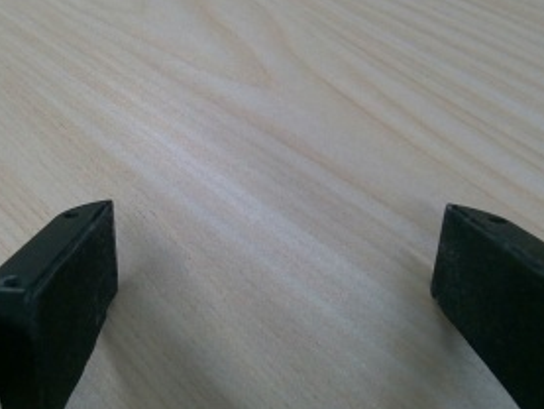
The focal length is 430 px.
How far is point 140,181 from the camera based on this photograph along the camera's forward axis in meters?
0.117

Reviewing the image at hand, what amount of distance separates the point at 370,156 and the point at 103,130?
0.080 m

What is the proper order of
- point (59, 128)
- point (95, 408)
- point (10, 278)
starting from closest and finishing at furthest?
point (10, 278), point (95, 408), point (59, 128)

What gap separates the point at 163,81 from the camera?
0.134 metres

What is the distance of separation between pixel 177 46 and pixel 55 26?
0.147 feet

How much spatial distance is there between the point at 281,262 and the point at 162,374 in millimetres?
39

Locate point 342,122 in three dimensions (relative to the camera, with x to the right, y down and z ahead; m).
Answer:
(0.021, -0.025, 0.133)

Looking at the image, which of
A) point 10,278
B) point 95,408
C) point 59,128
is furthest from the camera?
point 59,128

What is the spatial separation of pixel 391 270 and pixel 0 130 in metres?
0.119

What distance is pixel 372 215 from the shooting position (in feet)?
0.390

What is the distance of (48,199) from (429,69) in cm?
12.6

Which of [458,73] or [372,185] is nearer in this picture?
[372,185]

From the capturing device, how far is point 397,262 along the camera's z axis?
4.46 inches

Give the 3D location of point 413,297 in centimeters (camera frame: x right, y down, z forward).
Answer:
(3.5, 2.3, 10.9)

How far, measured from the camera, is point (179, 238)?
111mm

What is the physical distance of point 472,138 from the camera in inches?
5.29

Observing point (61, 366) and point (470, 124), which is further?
point (470, 124)

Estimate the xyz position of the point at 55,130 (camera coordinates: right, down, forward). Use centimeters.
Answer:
(-6.5, -2.2, 12.2)

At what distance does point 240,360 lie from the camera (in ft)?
0.322

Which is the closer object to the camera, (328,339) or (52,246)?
(52,246)

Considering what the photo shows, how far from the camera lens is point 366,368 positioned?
100 millimetres

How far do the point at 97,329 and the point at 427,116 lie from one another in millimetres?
112

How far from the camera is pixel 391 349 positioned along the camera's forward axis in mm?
103
